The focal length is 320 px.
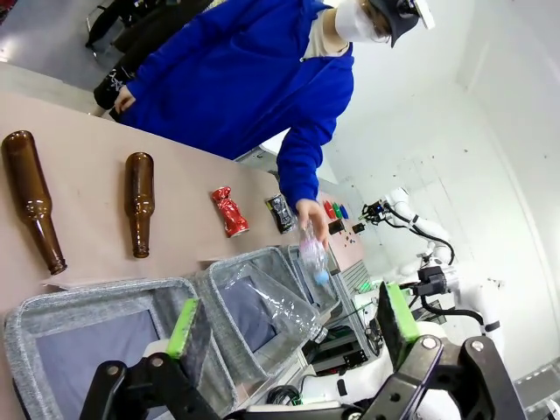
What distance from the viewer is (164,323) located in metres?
0.466

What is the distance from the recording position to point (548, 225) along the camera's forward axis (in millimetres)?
2305

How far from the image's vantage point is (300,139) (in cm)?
90.2

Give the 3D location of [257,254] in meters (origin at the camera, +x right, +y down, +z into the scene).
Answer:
(-0.050, 0.086, 0.687)

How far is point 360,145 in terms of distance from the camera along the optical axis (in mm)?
3382

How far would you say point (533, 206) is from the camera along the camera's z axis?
96.42 inches

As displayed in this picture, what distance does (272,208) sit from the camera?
1093mm

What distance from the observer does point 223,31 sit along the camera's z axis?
687mm

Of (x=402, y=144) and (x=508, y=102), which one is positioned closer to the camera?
(x=508, y=102)

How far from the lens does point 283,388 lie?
0.864 m

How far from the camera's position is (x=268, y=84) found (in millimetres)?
747

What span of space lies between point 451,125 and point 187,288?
334.7cm

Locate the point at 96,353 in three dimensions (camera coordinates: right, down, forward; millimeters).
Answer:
(-244, 184, 344)

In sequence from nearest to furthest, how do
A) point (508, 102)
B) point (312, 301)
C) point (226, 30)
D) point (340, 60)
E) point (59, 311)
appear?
point (59, 311) → point (226, 30) → point (340, 60) → point (312, 301) → point (508, 102)

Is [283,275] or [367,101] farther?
[367,101]

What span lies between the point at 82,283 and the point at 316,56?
704mm

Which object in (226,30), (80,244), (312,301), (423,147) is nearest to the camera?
(80,244)

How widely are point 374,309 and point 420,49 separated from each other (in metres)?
2.267

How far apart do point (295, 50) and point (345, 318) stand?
1690 mm

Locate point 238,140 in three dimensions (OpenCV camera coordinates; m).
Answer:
(-0.120, -0.209, 0.876)

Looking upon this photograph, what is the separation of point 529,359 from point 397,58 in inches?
132.63

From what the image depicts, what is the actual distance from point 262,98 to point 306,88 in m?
0.121
